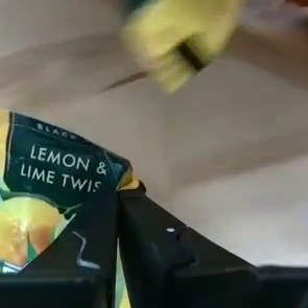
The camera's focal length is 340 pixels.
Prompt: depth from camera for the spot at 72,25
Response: It's about 0.114 m away.

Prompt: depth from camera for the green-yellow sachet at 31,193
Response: It's about 0.110 m away.

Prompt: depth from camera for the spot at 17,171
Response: It's about 0.109 m away.

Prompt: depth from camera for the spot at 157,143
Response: It's about 0.128 m away.

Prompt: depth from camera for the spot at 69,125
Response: It's about 0.124 m away.

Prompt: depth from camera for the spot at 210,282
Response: It's about 0.051 m away.

